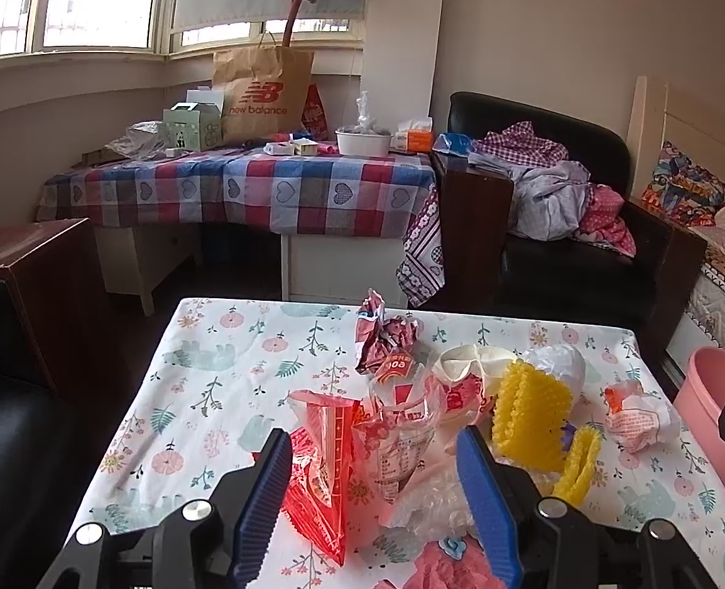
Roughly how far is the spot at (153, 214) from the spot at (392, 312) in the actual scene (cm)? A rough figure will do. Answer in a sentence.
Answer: Taking depth into account, the spot at (153, 214) and the spot at (392, 312) are 94cm apart.
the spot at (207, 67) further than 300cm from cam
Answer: No
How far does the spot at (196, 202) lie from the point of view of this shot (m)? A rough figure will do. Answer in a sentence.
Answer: The distance from the camera to the spot at (196, 202) is 1.01m.
